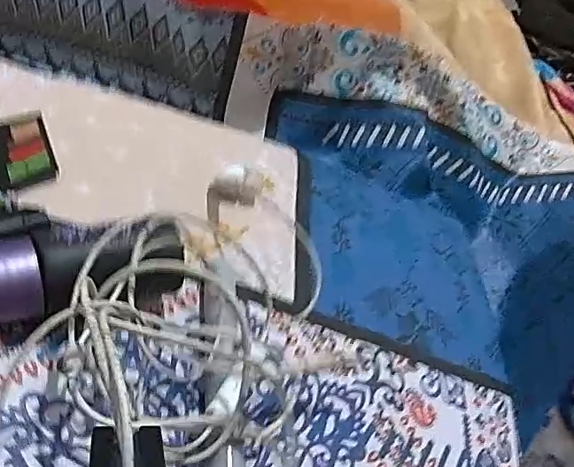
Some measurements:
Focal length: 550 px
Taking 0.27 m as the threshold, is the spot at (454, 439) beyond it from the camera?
No

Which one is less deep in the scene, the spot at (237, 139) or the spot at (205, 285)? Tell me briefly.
The spot at (205, 285) is closer.

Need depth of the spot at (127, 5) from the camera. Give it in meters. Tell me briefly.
Around 0.285 m.

